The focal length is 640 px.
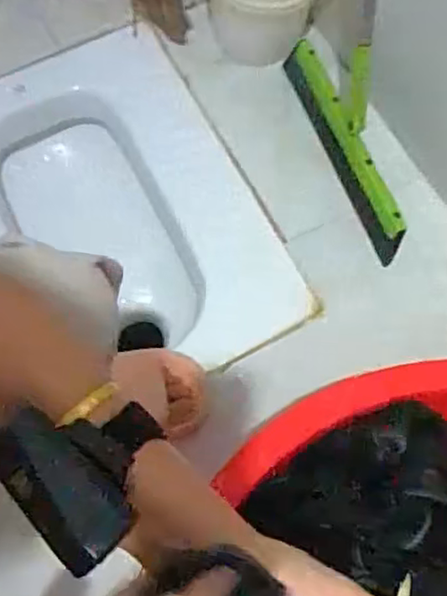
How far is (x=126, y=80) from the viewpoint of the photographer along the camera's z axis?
0.94 m

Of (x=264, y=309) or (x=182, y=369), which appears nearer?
(x=182, y=369)

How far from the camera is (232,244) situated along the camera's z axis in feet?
2.93

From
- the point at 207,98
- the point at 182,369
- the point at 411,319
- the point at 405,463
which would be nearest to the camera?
the point at 405,463

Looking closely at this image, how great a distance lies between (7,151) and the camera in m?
0.93

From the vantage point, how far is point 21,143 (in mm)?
932

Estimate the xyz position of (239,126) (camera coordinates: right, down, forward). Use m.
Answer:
(0.024, -0.260, 0.978)

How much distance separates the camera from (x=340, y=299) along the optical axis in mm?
891

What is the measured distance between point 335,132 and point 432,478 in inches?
18.37

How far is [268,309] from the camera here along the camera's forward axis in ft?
2.92

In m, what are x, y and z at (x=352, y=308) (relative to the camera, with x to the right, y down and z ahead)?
(0.177, 0.014, 0.886)

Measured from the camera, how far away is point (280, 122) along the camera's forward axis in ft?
3.11

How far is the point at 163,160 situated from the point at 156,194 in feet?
0.17

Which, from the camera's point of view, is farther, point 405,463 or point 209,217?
point 209,217

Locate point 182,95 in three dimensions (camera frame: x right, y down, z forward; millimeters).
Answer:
(-60, -294, 933)

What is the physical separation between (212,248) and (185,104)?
0.22m

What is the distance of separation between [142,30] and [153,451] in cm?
78.6

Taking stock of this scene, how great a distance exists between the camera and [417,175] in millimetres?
912

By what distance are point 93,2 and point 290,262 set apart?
0.50 metres

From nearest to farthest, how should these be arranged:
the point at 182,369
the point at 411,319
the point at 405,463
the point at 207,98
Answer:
the point at 405,463
the point at 182,369
the point at 411,319
the point at 207,98

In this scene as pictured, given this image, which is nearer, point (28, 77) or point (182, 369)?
point (182, 369)

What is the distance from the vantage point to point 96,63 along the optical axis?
0.94 meters

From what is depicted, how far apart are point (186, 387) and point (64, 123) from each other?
0.44 metres
